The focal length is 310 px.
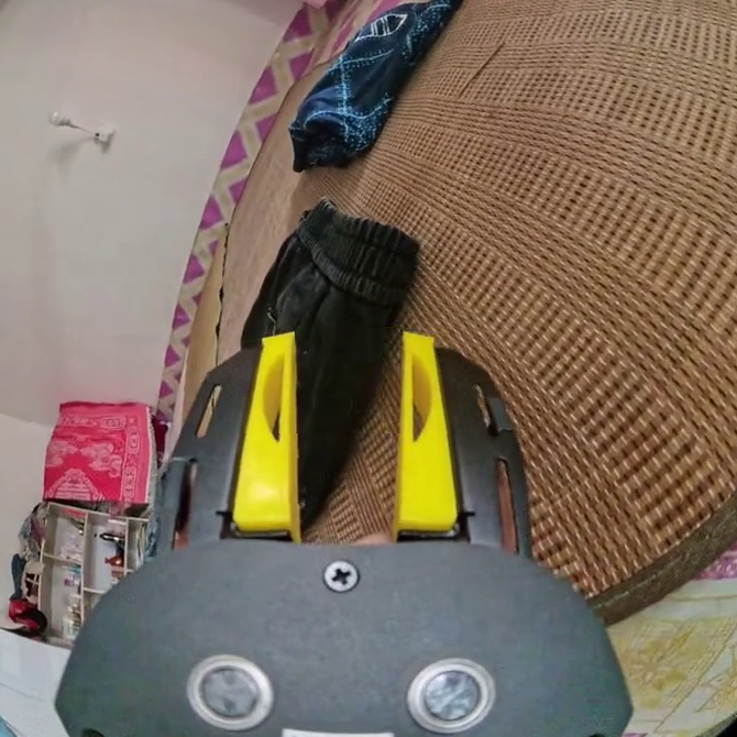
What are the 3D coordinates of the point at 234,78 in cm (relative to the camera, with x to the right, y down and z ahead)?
(-65.1, -141.6, 101.8)

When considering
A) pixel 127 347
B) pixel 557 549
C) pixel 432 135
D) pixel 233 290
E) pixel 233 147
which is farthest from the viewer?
pixel 127 347

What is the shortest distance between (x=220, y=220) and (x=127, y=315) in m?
0.966

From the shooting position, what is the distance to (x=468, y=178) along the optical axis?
186 millimetres

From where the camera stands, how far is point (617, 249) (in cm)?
11.0

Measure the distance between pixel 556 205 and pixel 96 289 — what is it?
234.7 centimetres

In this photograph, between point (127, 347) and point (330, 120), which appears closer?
point (330, 120)

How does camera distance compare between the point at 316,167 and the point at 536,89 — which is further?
the point at 316,167

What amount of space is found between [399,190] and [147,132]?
68.70 inches

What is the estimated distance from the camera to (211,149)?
4.069 feet

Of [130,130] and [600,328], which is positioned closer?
[600,328]

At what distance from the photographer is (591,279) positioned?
0.396ft

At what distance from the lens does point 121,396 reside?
2142 millimetres

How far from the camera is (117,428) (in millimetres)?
2060

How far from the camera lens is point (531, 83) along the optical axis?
0.456 feet

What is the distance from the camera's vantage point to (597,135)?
0.110m

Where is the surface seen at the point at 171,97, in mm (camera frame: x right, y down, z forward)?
(-979, -1326, 966)

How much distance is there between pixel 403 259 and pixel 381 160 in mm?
160

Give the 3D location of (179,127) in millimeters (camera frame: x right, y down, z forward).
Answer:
(-961, -1212, 1095)

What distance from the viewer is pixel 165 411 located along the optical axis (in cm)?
238.2

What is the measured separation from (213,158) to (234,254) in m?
0.832

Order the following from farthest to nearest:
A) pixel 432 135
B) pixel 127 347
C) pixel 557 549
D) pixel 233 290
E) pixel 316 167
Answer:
1. pixel 127 347
2. pixel 233 290
3. pixel 316 167
4. pixel 432 135
5. pixel 557 549

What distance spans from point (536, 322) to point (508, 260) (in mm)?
41
